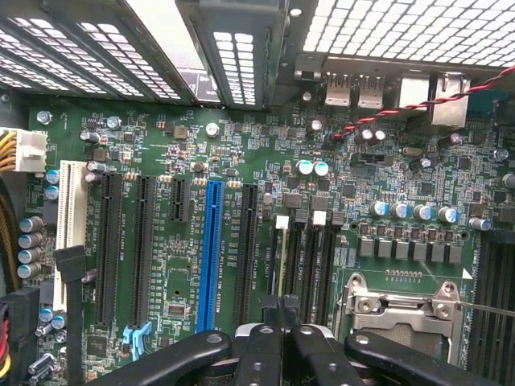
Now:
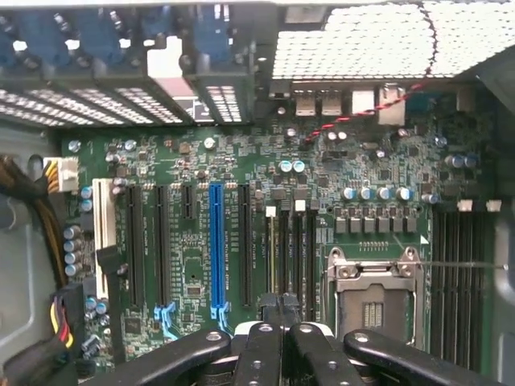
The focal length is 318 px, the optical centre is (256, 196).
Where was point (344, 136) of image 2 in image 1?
[382, 136]
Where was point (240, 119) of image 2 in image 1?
[254, 101]
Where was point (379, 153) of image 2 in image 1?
[424, 161]
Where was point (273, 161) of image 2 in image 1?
[289, 159]
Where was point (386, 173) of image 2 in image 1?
[428, 187]
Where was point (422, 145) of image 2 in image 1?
[477, 156]
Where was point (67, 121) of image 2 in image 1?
[35, 83]
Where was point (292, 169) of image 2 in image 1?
[313, 171]
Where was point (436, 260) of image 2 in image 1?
[481, 300]
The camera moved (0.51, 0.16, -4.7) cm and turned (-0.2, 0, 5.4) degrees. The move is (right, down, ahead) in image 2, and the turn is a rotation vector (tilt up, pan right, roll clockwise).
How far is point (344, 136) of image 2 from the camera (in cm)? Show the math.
Same point in image 1: (382, 136)
Lens distortion: small
With the camera's turn undone = (382, 136) rotated by (0.2, 0, -5.4) degrees = (376, 123)
Shift in x = 376 - 344 = 32 px
Pixels from centre = 376 - 256 = 120 px
Depth = (focal length * move right - pixels from centre * move ahead) / shift = (318 * 0.51 - 120 * (-4.7)) / 32 = (162.18 - (-564)) / 32 = 726.18 / 32 = 22.7 cm
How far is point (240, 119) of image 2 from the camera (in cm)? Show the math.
Same point in image 1: (254, 101)
Lens distortion: small
With the camera's turn undone = (254, 101) rotated by (0.2, 0, -5.4) degrees = (245, 100)
Shift in y = 100 - 119 = -19 px
Pixels from centre = 100 - 196 = -96 px
Depth = (focal length * move down - pixels from centre * move ahead) / shift = (318 * 0.16 - (-96) * (-4.7)) / (-19) = (50.88 - 451.2) / (-19) = -400.32 / (-19) = 21.1 cm
